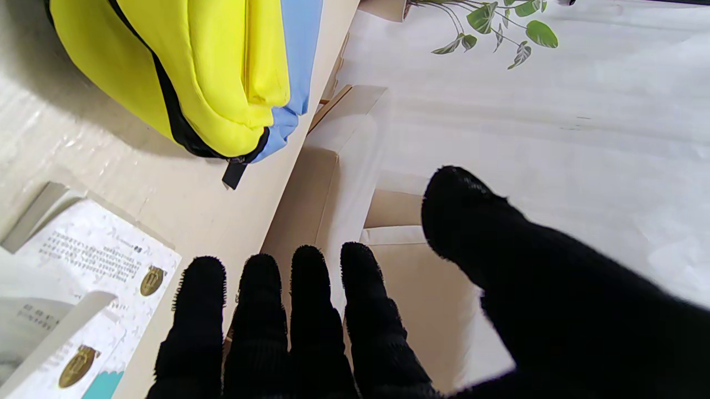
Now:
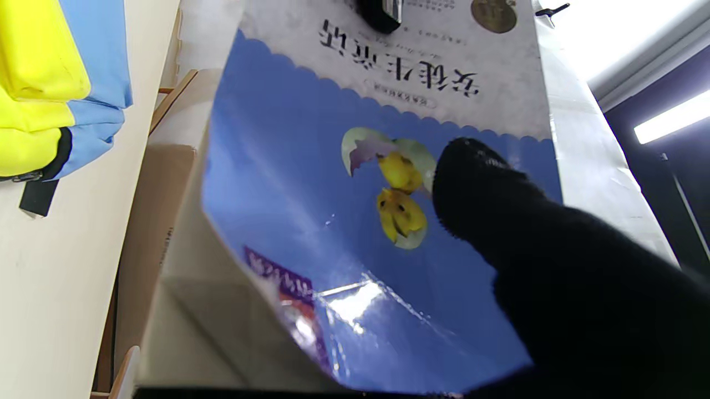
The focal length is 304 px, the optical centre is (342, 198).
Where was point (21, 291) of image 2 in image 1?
[210, 240]
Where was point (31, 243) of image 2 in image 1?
[223, 207]
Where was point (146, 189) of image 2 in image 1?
[294, 182]
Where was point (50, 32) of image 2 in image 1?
[276, 56]
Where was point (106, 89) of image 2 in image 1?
[295, 99]
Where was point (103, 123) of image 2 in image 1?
[286, 125]
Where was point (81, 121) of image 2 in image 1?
[276, 123]
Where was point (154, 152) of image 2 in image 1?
[306, 153]
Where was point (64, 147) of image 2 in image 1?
[262, 141]
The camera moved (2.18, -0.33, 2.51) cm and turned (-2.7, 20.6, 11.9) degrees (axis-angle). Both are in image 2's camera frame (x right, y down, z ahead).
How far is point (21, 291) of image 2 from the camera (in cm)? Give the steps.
Match in image 1: (210, 240)
Lens distortion: too large to triangulate
Estimated depth ≈ 26.0 cm
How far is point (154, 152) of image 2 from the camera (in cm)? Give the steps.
Match in image 1: (306, 153)
Lens distortion: small
Without the rotation = (306, 153) rotated by (2.7, -20.6, -11.9) degrees = (173, 154)
Parallax in x = 173 - 154 = 19 px
Pixels from centre = 173 - 342 = -169 px
Depth = (focal length × move right - pixels from centre × move ahead) / parallax = (304 × 2.18 - (-169) × 2.51) / 19 = (662.72 - (-424.19)) / 19 = 1086.91 / 19 = 57.2 cm
